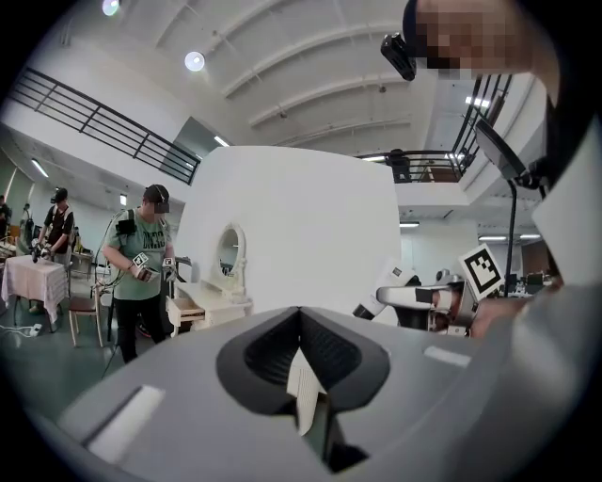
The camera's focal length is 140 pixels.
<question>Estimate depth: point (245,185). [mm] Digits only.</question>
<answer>1821</answer>
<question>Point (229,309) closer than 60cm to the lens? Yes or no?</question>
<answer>no</answer>
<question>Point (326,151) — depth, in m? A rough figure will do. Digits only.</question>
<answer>5.43</answer>
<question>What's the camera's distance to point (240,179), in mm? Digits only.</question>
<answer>1938</answer>
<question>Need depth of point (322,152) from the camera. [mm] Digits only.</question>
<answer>1388</answer>
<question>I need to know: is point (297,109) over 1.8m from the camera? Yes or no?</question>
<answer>yes</answer>
